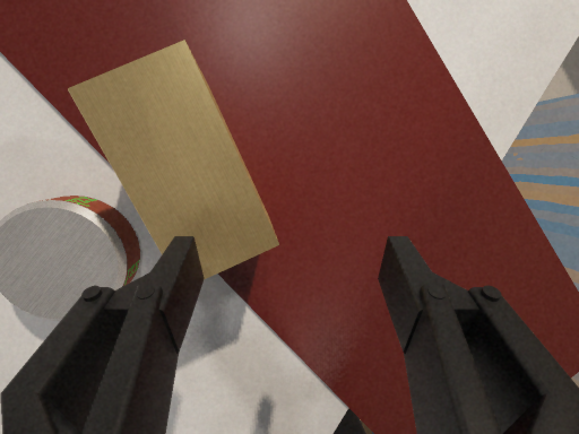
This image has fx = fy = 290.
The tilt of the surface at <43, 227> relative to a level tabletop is 0 degrees.
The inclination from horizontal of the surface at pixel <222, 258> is 0 degrees.
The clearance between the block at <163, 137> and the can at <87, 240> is 0.041m.
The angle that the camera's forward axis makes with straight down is 13 degrees.
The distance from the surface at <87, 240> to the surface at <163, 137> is 0.105m.
